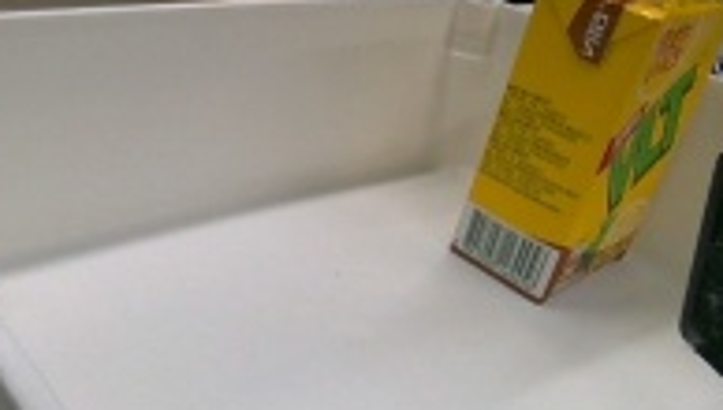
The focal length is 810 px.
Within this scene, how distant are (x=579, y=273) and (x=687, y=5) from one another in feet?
0.331

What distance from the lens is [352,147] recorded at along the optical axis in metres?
0.356

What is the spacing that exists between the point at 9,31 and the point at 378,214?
171 mm

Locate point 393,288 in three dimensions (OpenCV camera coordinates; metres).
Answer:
(0.010, 0.030, 0.299)

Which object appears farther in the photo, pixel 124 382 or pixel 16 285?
pixel 16 285

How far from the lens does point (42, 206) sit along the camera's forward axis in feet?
0.845

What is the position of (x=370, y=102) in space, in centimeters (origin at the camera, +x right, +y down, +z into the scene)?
(0.3, -4.4, 35.5)

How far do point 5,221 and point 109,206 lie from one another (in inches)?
1.53

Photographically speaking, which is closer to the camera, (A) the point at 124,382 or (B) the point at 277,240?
(A) the point at 124,382

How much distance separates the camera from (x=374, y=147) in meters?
0.367

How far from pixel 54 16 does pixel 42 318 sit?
9.4cm

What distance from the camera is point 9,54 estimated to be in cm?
22.8

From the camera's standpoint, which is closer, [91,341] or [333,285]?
[91,341]

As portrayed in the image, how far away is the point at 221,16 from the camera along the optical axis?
0.920 ft

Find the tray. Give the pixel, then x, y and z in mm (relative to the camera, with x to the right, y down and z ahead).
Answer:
[158, 91], at (-71, -39, 273)

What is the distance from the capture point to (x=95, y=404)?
21.7cm

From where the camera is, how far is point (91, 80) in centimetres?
25.3

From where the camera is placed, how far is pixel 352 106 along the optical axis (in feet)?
1.137
